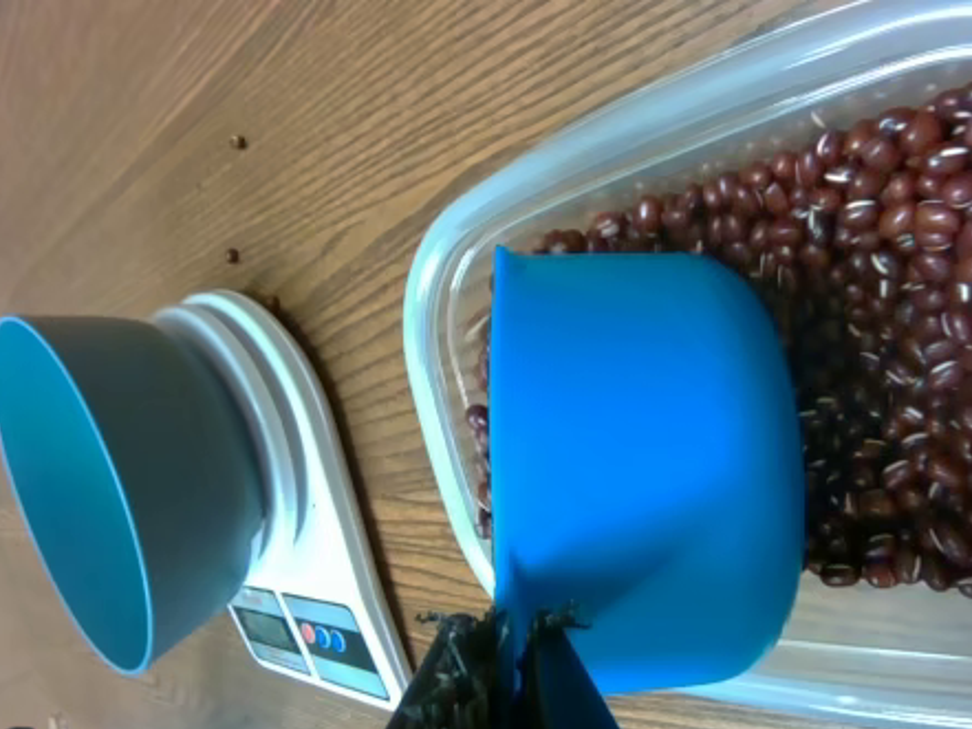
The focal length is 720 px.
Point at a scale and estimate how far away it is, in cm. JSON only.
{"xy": [314, 619], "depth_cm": 36.6}
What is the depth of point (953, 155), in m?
0.12
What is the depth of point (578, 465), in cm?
10.3
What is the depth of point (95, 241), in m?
0.48
